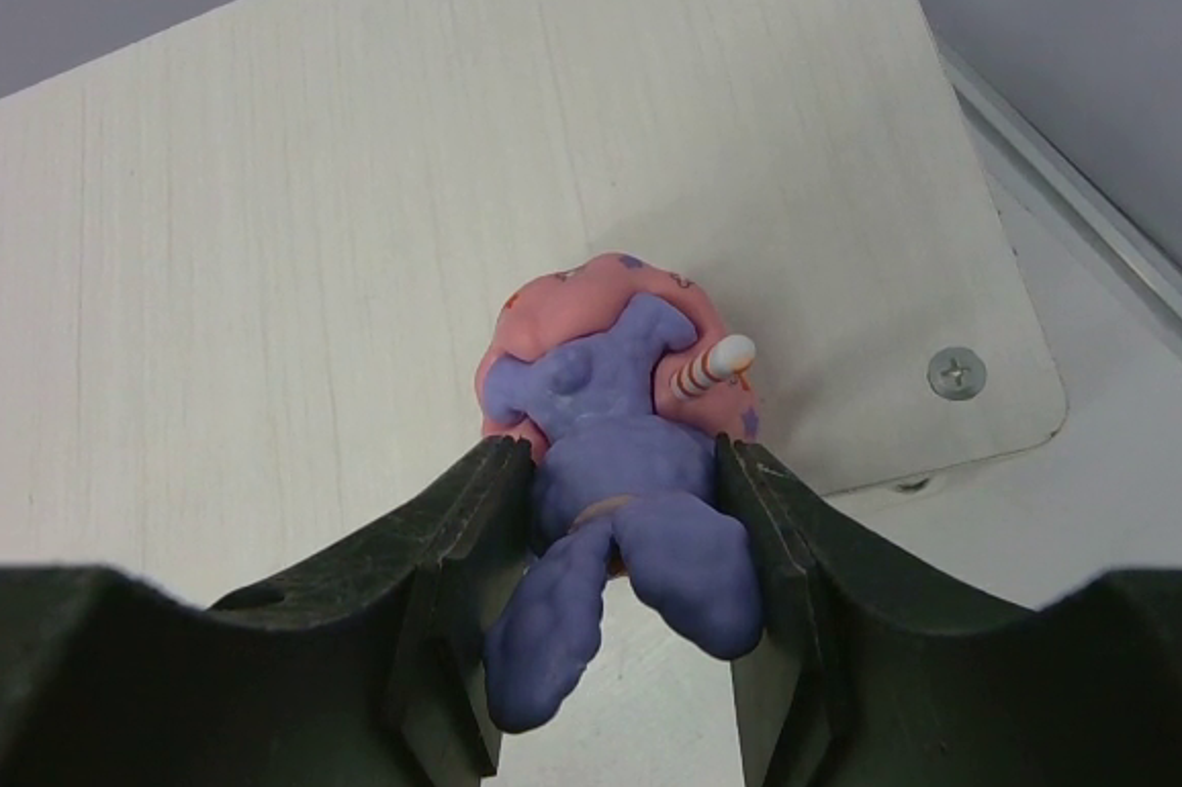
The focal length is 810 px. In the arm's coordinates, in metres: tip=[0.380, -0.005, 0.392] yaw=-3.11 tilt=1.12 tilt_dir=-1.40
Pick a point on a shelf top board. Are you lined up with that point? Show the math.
Shelf top board: at (283, 270)
Spot straight below the gripper: (607, 407)
Offset right in the image ≈ -0.111 m
Offset up in the image ≈ 0.047 m
Image right, in the arm's axes = (cos(yaw), sin(yaw)) = (cos(-3.11), sin(-3.11)) = (-1.000, -0.032)
Image up, in the arm's axes = (-sin(yaw), cos(yaw)) = (0.032, -1.000)
Move = offset right · image right + offset up · image up = -0.111 · (-1.000, -0.032) + 0.047 · (0.032, -1.000) = (0.113, -0.043) m
Goal = tip + move = (0.380, -0.005) + (0.113, -0.043) = (0.493, -0.048) m
Distance to move = √(0.113² + (-0.043)²) = 0.121 m
Lined up (within 0.02 m)? 0.121 ≥ 0.02, so no
